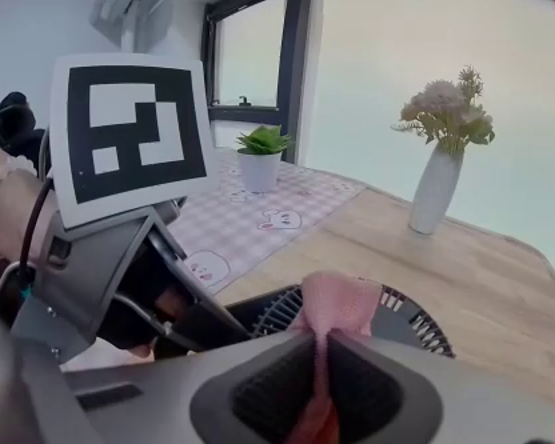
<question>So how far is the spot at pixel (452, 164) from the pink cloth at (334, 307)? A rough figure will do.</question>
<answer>approximately 36 cm</answer>
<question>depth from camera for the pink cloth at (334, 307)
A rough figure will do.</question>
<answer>approximately 10 cm</answer>
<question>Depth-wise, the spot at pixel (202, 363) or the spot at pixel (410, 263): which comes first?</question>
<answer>the spot at pixel (202, 363)</answer>
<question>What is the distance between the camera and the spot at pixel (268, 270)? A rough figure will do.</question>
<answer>approximately 28 cm</answer>
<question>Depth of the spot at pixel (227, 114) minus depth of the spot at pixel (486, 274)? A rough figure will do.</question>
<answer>approximately 123 cm</answer>
